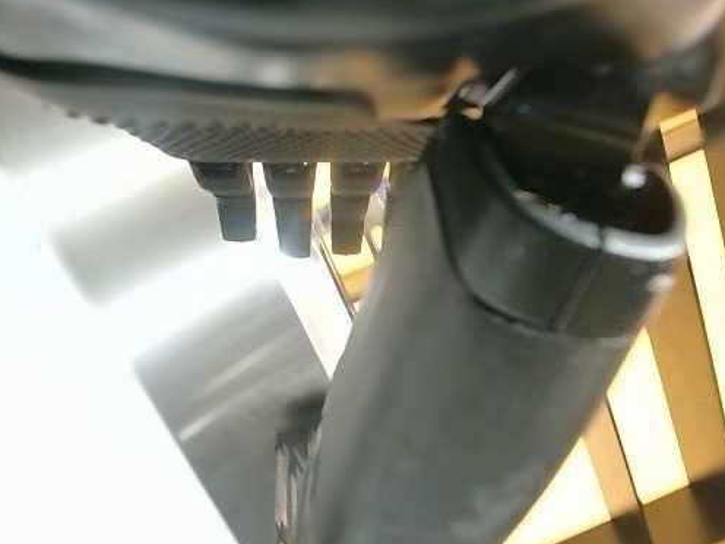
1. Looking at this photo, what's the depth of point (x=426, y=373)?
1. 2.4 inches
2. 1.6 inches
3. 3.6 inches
1
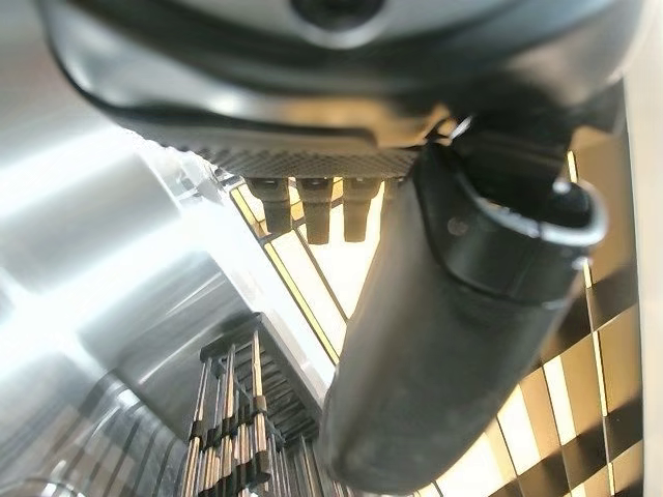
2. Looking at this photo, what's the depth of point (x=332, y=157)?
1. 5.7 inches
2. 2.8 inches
2
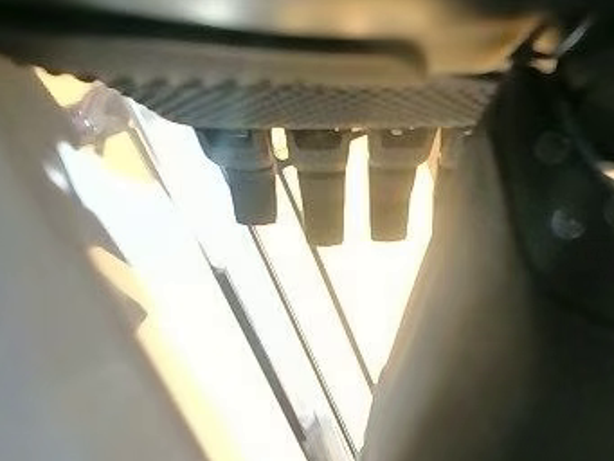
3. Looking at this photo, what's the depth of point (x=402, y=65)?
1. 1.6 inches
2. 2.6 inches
2
